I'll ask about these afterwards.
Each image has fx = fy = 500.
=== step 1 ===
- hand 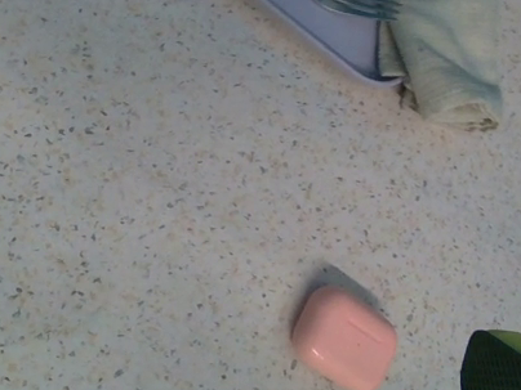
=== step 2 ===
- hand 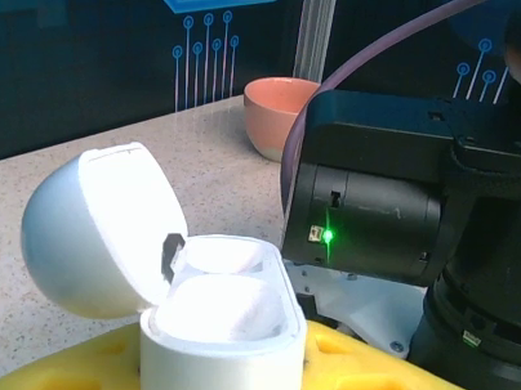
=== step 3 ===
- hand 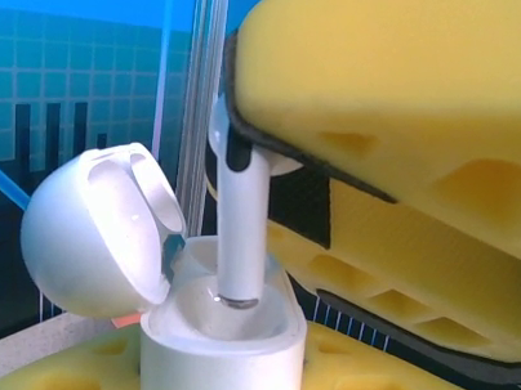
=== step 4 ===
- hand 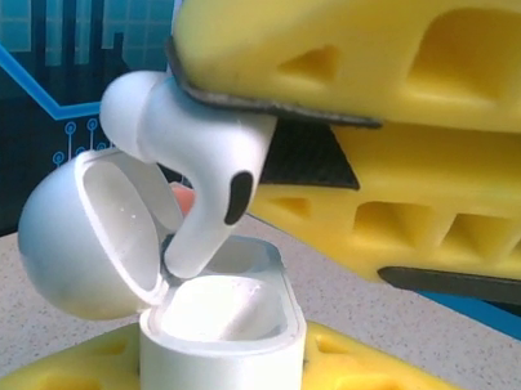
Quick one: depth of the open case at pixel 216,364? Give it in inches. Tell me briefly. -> That's 2.4 inches.
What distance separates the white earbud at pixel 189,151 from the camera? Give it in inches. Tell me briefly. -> Depth: 2.3 inches.
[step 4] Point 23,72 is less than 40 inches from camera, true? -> yes
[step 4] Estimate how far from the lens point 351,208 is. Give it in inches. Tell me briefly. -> I'd estimate 2.6 inches.
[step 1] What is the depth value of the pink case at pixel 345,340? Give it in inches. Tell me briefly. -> The pink case at pixel 345,340 sits about 10.6 inches away.
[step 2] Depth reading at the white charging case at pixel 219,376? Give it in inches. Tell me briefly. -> Its depth is about 2.2 inches.
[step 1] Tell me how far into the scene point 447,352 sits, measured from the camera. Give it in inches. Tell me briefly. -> 13.1 inches, roughly.
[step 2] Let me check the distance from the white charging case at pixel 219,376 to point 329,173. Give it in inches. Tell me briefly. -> Estimated: 5.3 inches.
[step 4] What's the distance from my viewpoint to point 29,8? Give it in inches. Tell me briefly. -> Its depth is about 21.3 inches.
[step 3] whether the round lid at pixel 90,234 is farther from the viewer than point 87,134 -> no
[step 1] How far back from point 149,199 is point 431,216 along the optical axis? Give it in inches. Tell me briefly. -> by 3.5 inches
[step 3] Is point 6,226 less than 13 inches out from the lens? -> no
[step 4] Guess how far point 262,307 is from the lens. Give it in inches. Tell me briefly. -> Depth: 3.0 inches.
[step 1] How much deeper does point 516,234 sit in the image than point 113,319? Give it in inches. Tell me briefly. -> My estimate is 5.5 inches.
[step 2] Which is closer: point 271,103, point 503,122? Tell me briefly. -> Going with point 503,122.
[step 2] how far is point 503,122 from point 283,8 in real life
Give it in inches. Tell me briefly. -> Roughly 26.4 inches in a straight line.
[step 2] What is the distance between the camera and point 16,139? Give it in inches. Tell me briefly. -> Its depth is about 22.1 inches.
